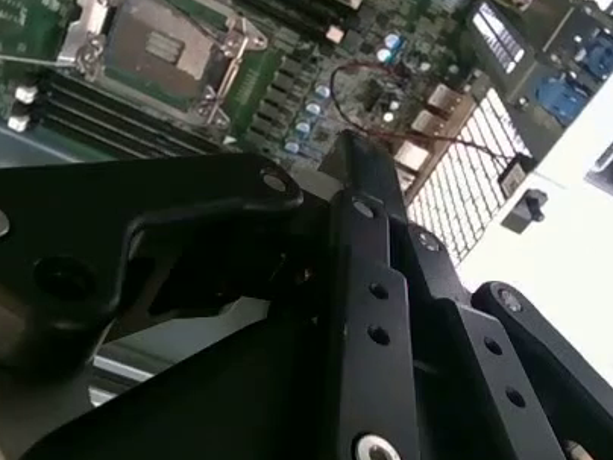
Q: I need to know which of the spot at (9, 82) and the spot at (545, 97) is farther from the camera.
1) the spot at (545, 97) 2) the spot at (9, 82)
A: 2
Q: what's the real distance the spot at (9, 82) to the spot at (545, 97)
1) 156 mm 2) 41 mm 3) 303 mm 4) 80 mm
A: 3
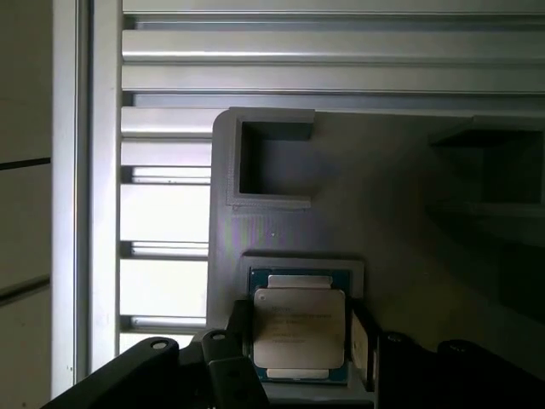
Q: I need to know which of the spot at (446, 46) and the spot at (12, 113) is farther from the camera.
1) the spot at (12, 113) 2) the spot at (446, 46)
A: 1
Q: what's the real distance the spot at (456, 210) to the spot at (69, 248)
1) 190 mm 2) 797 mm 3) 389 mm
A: 1
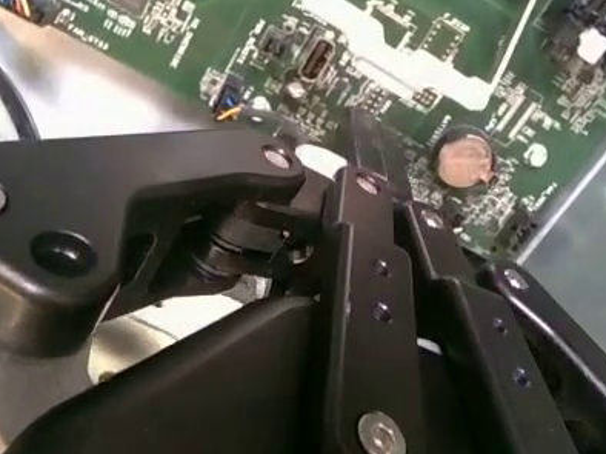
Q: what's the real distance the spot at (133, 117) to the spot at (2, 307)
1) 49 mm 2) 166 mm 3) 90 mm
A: 2
